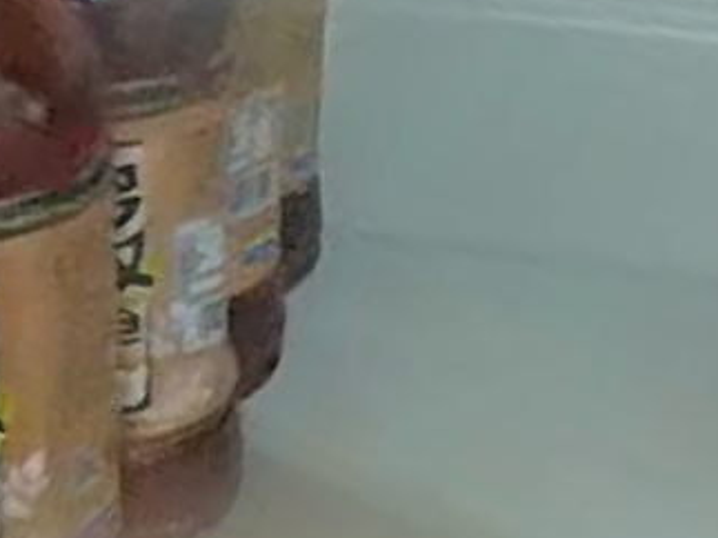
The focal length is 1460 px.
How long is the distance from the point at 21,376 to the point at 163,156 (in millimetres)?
73

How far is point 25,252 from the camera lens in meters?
0.297

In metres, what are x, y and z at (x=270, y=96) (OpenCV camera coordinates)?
(-0.027, -0.052, 0.440)

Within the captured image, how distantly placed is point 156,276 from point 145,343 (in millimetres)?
19

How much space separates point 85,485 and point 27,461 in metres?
0.025

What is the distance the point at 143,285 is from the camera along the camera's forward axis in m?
0.371

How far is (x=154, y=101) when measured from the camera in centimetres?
34.9

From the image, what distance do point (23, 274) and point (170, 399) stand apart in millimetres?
103

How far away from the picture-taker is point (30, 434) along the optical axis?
321 millimetres

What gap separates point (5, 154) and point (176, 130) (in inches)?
2.65

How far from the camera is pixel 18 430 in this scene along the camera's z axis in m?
0.318

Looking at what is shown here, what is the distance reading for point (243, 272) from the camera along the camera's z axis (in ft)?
1.486

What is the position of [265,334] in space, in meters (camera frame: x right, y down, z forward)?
(-0.030, 0.021, 0.472)

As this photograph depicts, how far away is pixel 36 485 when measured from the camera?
0.328 meters

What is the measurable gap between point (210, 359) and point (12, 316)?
0.102m

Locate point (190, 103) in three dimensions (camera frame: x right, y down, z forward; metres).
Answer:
(-0.042, -0.041, 0.358)

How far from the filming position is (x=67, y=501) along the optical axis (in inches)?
13.47

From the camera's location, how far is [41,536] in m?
0.340
